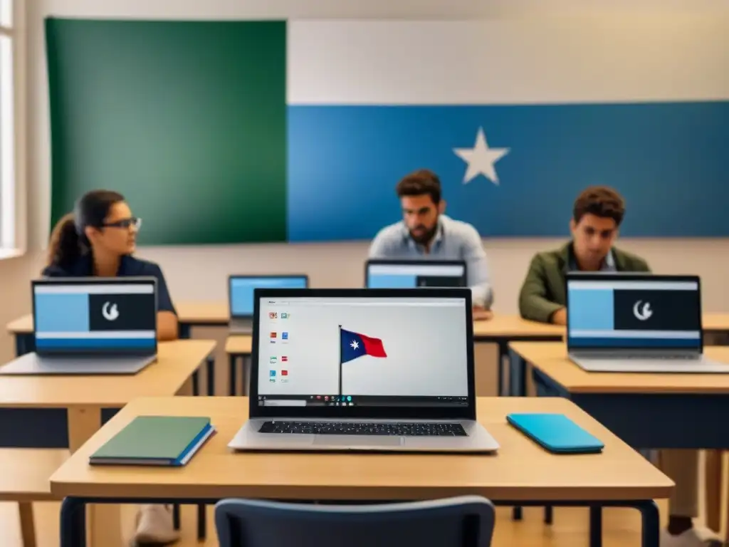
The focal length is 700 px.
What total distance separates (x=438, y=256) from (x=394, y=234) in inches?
10.9

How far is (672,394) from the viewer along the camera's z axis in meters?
2.14

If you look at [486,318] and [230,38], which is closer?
[486,318]

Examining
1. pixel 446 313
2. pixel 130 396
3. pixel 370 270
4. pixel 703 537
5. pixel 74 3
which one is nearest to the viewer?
pixel 446 313

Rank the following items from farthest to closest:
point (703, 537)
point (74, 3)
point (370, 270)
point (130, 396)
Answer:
point (74, 3), point (370, 270), point (703, 537), point (130, 396)

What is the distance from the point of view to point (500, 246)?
4.65 m

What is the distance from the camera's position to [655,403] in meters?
2.15

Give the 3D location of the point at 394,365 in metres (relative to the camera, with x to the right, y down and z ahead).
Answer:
(0.07, 0.21, 1.60)

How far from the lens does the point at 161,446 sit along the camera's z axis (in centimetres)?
145

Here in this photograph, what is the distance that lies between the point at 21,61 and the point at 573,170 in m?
3.58

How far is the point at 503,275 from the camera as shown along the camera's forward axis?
467 cm

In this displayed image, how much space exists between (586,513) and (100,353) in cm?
199

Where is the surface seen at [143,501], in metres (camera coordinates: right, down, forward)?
(-0.42, 0.44, 1.34)

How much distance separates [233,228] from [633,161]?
263cm

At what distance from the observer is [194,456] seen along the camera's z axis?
146 cm

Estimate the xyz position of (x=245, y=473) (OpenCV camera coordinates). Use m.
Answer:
(-0.23, 0.39, 1.36)

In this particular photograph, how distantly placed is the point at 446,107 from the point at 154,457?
3.56 metres

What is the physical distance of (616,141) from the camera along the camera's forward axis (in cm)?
454

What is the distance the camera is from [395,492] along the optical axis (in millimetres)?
1305

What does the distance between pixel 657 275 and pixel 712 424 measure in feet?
1.78

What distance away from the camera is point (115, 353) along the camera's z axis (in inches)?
94.3

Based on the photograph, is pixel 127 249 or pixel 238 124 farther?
pixel 238 124

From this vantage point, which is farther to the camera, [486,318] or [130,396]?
[486,318]
